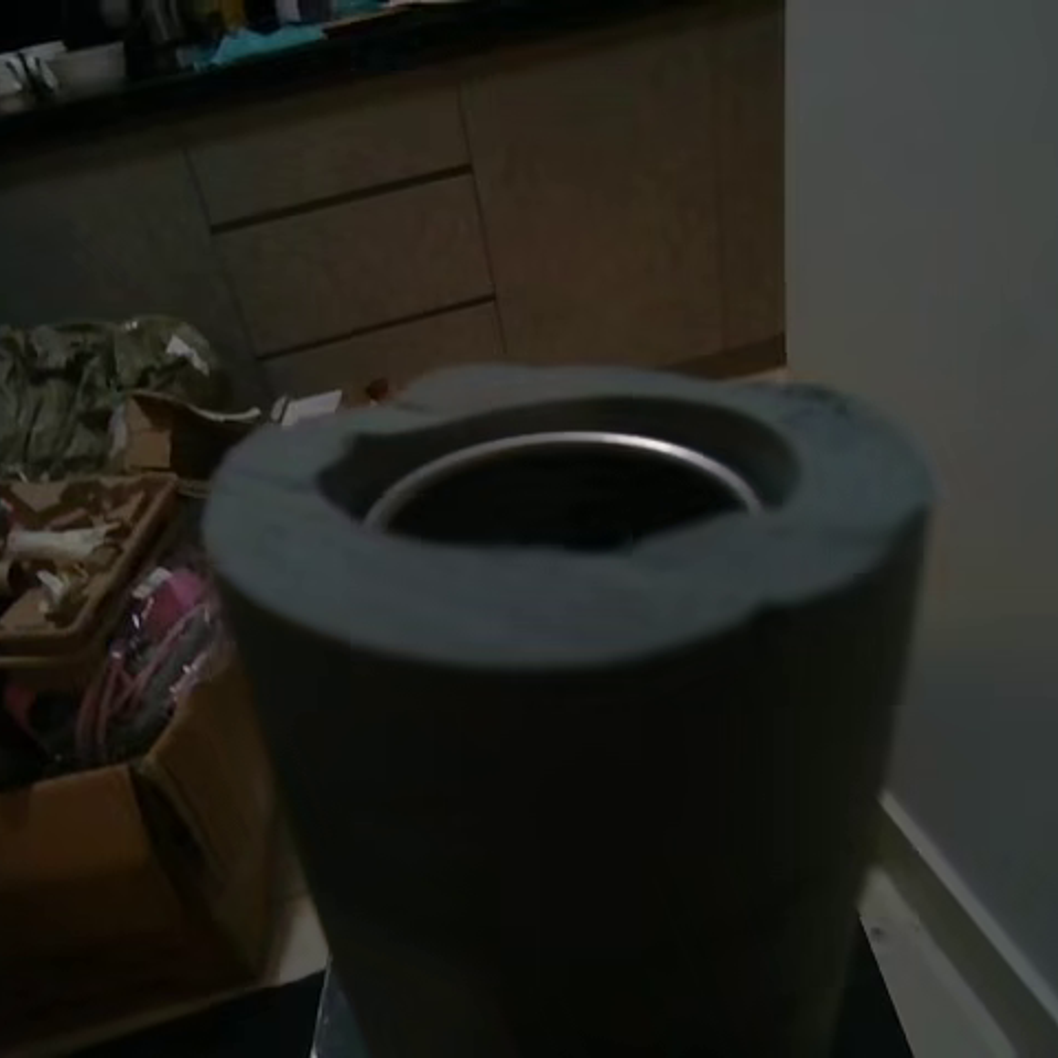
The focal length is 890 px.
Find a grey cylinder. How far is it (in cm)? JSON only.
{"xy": [571, 622], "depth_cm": 5.5}
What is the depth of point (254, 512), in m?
0.066
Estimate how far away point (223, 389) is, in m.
1.271
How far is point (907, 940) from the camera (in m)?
0.801
